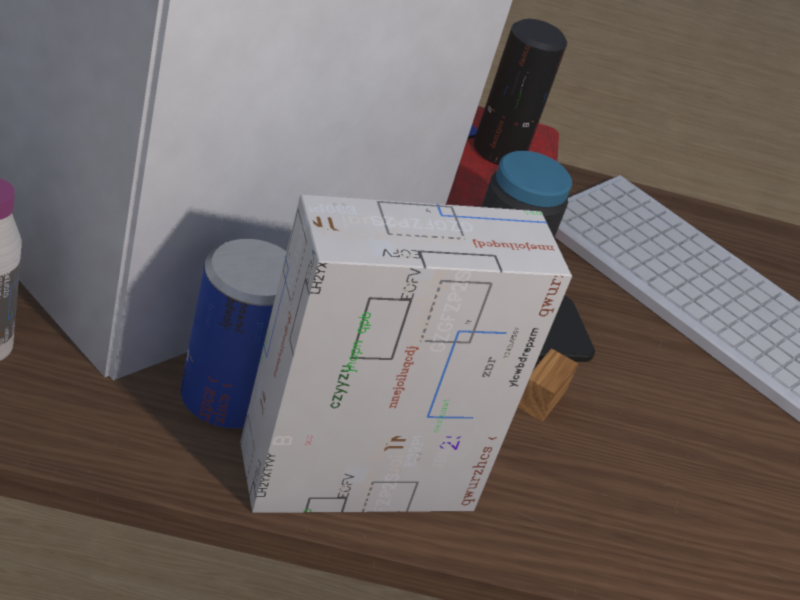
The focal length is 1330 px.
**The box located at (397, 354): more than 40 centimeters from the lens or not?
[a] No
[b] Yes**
b

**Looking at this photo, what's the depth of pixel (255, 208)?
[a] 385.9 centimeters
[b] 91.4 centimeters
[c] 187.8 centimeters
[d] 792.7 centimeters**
b

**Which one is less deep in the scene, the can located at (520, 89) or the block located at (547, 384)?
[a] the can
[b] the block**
b

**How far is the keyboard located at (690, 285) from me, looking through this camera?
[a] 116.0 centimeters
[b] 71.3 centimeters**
a

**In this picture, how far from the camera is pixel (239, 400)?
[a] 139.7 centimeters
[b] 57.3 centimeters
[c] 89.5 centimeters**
c

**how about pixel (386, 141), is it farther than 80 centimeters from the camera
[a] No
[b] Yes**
b

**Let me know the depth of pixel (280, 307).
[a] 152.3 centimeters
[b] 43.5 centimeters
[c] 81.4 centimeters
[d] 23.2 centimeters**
c

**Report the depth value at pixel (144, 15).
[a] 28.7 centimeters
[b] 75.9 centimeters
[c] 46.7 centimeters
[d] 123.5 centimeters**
b

